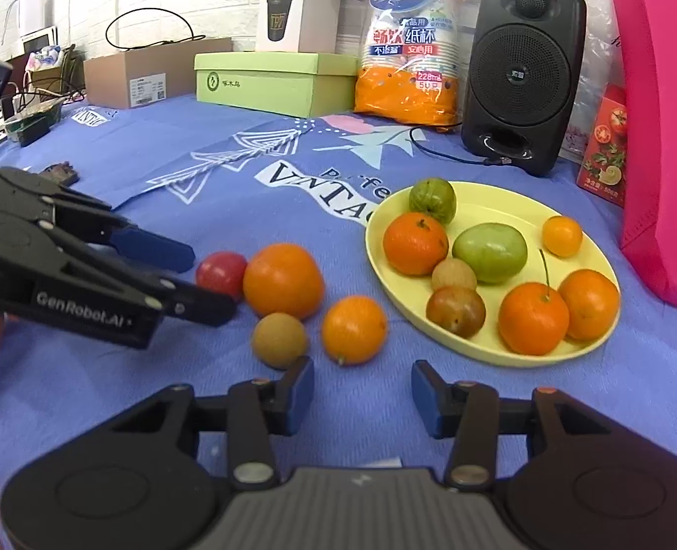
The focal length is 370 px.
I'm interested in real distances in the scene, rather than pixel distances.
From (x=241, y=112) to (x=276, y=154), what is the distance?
181 mm

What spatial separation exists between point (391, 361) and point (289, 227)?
13.1 centimetres

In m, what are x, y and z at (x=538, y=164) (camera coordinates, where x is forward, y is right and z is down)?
(0.357, 0.223, -0.125)

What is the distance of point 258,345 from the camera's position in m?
0.164

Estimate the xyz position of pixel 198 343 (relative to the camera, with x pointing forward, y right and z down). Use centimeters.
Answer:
(17.8, -7.2, 3.5)

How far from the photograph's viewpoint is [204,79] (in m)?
0.551

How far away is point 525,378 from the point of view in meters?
0.167

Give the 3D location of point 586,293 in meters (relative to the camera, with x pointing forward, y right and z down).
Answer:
(0.172, 0.138, 0.010)

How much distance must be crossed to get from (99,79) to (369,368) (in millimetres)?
838

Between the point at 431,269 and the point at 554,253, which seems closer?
the point at 431,269

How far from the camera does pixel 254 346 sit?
0.166 m

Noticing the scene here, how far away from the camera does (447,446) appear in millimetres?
139

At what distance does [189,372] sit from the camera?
6.46 inches

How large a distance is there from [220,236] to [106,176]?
0.208 metres

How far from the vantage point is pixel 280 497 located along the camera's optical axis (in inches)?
1.99

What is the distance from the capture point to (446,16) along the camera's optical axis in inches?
15.37

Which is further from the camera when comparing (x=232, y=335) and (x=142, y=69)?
(x=142, y=69)

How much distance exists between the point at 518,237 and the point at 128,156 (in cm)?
42.1

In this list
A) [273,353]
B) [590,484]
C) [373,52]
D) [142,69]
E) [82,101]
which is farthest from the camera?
[82,101]

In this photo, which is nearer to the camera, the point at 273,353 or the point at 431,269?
the point at 273,353

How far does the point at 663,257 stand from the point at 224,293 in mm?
297

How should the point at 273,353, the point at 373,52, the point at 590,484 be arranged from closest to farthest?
1. the point at 590,484
2. the point at 273,353
3. the point at 373,52

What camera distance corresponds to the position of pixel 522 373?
17.0 cm
